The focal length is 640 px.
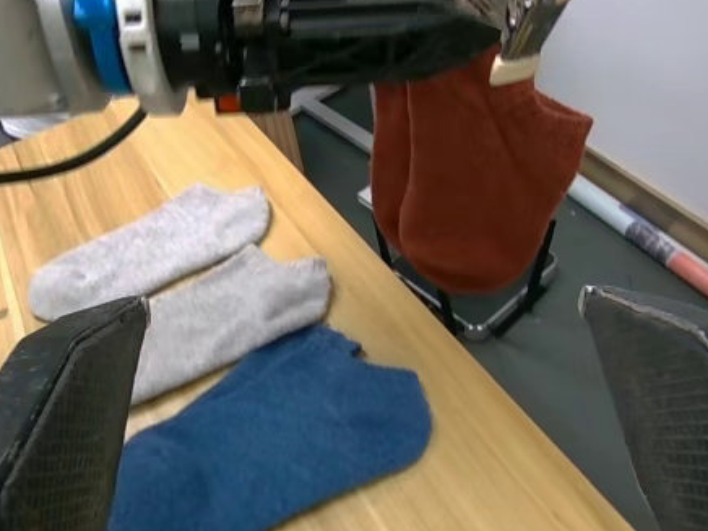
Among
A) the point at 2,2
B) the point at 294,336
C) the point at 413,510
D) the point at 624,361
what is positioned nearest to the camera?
the point at 624,361

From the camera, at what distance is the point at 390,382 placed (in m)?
0.38

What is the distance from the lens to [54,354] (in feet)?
0.24

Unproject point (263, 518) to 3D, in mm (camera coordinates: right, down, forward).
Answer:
(-48, 134, 334)

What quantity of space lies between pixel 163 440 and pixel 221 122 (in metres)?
0.33

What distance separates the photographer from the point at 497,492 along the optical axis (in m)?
0.34

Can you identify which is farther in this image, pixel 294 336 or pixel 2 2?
pixel 294 336

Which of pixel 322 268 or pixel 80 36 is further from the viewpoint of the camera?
pixel 322 268

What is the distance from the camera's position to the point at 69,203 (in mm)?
531

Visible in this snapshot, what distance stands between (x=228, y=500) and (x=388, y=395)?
0.352ft

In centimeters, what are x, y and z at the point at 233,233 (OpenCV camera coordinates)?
(-9.2, -2.4, 47.4)

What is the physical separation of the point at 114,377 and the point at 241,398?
309 mm

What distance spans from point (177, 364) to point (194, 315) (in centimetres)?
3.8

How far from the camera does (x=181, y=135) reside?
1.908ft

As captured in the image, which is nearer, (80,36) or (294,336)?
(80,36)

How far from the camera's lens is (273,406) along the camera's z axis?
381 mm

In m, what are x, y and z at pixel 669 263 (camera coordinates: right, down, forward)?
(0.591, -0.003, 1.218)

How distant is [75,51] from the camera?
8.51 inches

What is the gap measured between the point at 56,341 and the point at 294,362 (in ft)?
1.07

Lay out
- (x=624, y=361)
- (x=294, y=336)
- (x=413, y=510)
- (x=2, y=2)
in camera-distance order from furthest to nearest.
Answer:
(x=294, y=336)
(x=413, y=510)
(x=2, y=2)
(x=624, y=361)

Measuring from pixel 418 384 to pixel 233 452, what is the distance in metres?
0.11

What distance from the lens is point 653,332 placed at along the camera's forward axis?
0.288 ft

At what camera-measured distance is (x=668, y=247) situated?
1.22 metres
